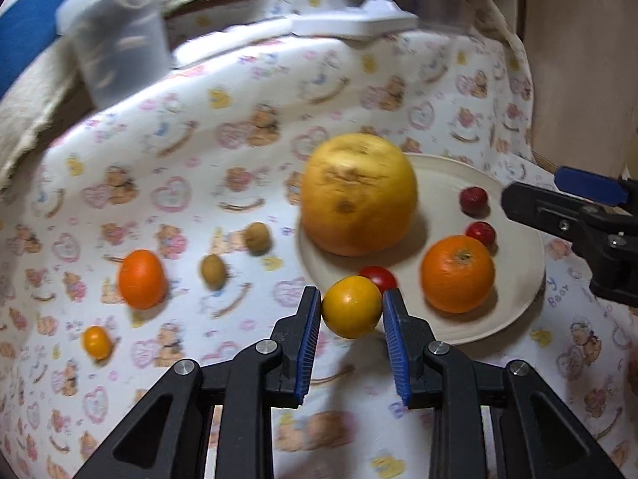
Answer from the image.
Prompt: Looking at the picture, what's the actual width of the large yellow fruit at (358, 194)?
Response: 0.077 m.

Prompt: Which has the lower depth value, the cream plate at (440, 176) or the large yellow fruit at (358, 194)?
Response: The large yellow fruit.

